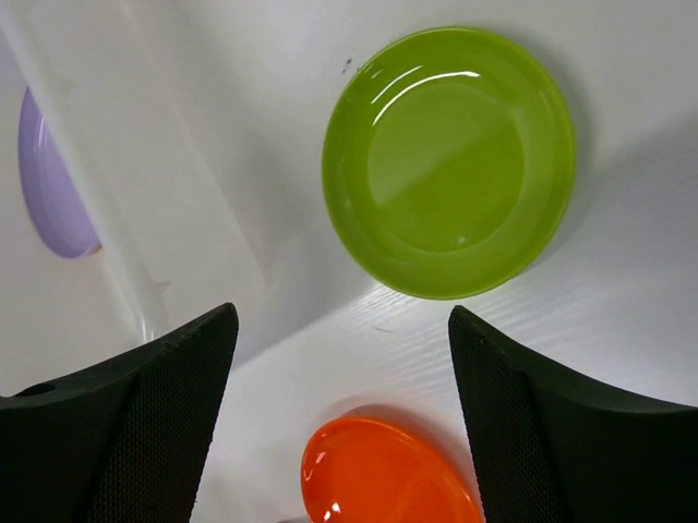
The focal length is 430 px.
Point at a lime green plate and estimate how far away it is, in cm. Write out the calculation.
Position in the image: (449, 151)
Opposite edges: (448, 27), (448, 298)
Size in the image = 298 - 27 = 271 px
Actual size ≈ 14.8 cm
Distance = focal length · actual size / size in the image = 430 · 14.8 / 271 = 23.5 cm
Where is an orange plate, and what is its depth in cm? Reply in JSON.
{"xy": [366, 471], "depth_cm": 31.7}
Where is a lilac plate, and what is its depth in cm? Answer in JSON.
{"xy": [63, 228], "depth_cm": 46.3}
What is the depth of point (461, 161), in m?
0.244
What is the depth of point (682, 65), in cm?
18.9
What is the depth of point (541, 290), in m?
0.237
